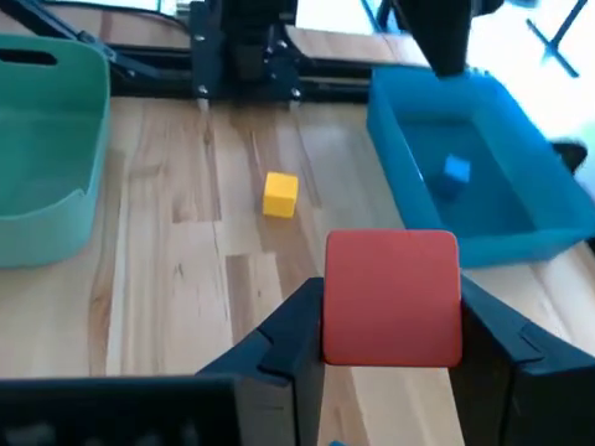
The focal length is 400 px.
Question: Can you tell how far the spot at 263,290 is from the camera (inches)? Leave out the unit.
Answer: 13.7

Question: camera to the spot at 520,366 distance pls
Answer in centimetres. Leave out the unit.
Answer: 5.8

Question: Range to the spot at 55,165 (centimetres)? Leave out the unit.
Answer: 39.3

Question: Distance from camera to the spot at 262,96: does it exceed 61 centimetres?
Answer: no

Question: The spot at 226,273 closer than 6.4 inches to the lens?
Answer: no

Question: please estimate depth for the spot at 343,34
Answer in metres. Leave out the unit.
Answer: 0.629

